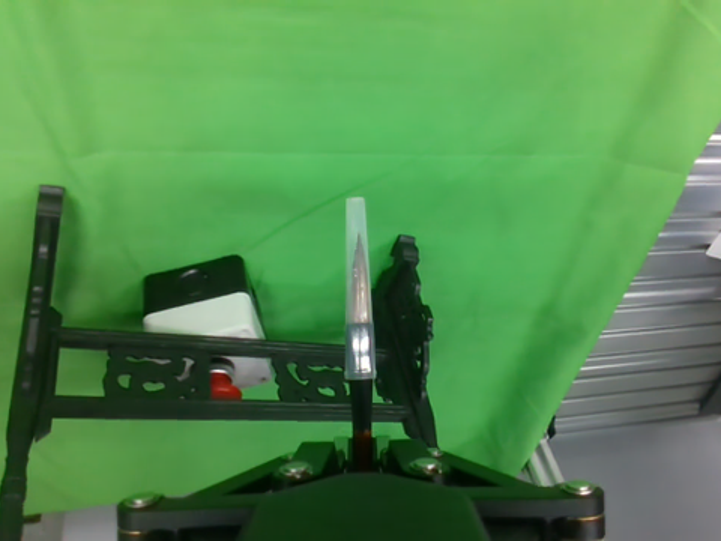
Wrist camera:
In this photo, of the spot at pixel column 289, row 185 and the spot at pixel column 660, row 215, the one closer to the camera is the spot at pixel column 289, row 185.
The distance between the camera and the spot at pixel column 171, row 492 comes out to 71.3 cm.
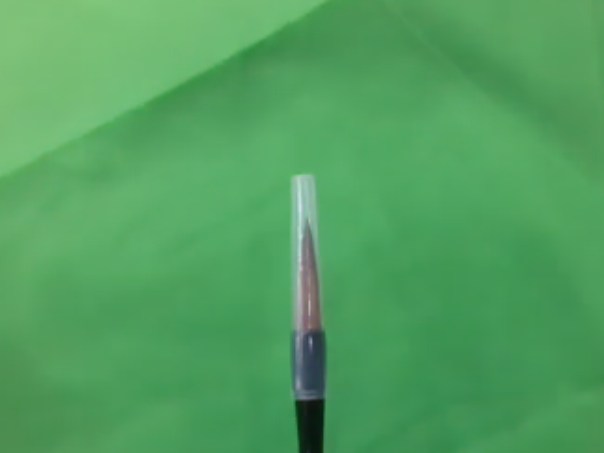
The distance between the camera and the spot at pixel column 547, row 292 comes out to 31.4 cm.
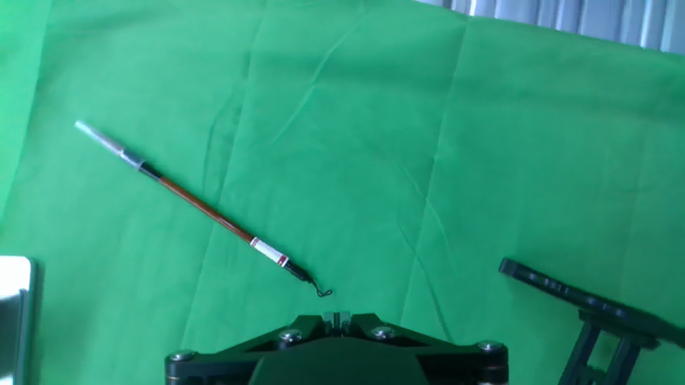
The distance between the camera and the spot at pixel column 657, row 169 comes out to 43.5 cm.
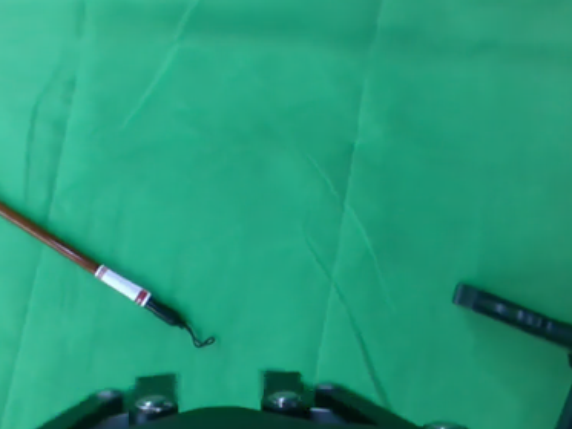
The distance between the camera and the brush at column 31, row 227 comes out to 41.6 cm.
